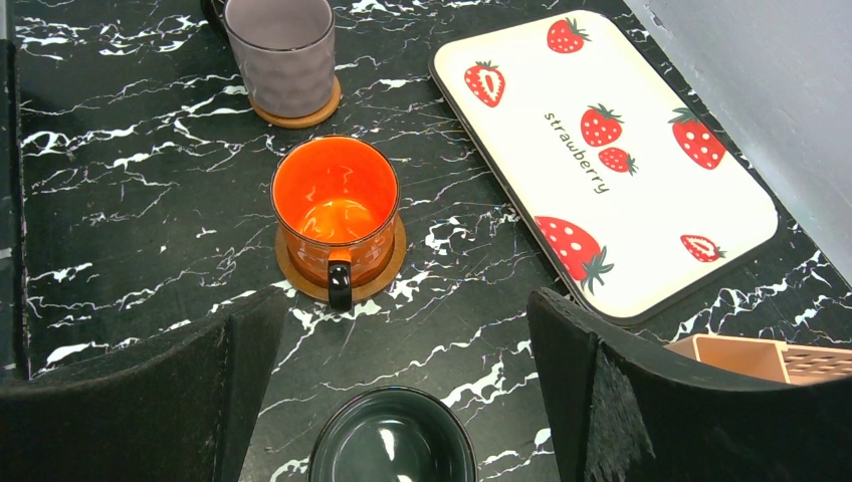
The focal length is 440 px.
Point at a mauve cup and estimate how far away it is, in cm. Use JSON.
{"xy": [279, 29], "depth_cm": 37.3}
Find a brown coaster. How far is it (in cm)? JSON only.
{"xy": [291, 123], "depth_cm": 41.7}
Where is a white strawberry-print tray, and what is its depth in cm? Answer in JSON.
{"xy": [646, 208], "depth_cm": 43.8}
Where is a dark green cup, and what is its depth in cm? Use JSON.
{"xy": [392, 439], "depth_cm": 31.3}
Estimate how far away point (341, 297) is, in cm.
27.9
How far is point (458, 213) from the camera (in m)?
0.409
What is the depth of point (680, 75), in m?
0.540
